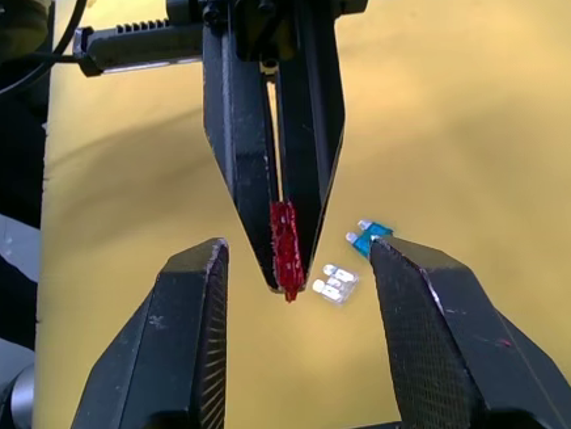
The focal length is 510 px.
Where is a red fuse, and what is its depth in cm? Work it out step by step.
Location: (284, 230)
Endpoints: (279, 203), (293, 299)
Apparent size = √((293 - 279)² + (299 - 203)²) = 97 px
Physical size ≈ 2.0 cm
Distance = focal length × physical size / apparent size = 510 × 2.0 / 97 = 10.5 cm
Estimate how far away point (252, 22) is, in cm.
12.1
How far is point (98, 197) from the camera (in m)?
0.337
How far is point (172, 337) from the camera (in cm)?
6.7
